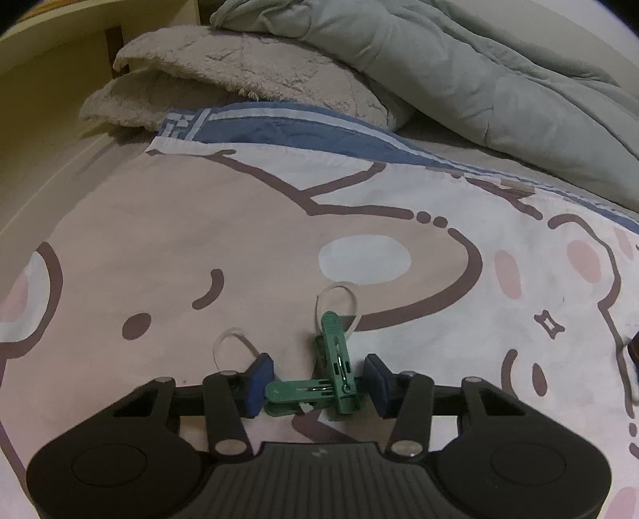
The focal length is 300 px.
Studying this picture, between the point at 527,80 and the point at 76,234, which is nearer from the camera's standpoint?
the point at 76,234

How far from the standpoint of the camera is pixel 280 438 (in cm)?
13.2

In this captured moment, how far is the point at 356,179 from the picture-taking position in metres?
0.25

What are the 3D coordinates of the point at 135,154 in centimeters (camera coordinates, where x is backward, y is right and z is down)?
(-32.9, -25.7, -19.3)

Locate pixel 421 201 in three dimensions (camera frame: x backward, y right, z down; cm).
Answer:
(-23.6, 8.7, -7.6)

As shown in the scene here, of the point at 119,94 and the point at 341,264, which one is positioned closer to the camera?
the point at 341,264

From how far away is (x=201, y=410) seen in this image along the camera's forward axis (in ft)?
0.30

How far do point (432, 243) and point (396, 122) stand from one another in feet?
0.92

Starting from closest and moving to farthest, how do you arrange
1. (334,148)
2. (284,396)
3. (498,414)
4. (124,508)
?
(124,508), (498,414), (284,396), (334,148)

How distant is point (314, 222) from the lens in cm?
22.4

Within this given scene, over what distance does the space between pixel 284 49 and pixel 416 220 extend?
0.27 m

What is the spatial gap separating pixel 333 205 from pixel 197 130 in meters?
0.20

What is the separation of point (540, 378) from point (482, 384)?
0.10 m

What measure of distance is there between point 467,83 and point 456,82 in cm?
1.8

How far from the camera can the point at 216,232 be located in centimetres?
21.3

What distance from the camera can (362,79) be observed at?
0.33 meters

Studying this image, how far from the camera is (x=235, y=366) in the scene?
153 millimetres

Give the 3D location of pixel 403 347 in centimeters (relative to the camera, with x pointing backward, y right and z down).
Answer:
(-16.5, 4.9, 3.2)

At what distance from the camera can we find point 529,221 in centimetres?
22.2

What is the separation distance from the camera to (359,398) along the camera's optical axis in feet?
0.45

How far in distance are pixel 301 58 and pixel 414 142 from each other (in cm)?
20.6

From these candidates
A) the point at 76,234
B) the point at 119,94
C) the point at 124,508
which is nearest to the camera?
the point at 124,508

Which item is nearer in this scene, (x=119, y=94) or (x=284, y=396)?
(x=284, y=396)
